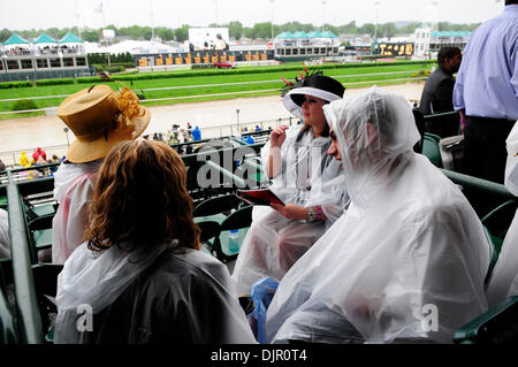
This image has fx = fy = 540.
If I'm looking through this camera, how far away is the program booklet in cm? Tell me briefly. Somewhere near 238 cm.
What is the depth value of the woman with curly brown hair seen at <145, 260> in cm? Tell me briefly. Maybe 158 cm.
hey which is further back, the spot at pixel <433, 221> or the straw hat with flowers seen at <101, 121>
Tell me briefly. The straw hat with flowers seen at <101, 121> is deeper.
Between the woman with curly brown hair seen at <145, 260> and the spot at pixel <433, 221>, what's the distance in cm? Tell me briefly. Around 90 cm.
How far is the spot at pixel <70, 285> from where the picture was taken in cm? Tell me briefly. It's roughly 159 cm from the lens.
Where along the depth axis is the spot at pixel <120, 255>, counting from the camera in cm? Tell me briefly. Looks like 159 cm.
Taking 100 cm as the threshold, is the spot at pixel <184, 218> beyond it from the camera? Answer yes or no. yes
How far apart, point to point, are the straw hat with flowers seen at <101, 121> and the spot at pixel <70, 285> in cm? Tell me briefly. Roughly 94 cm.
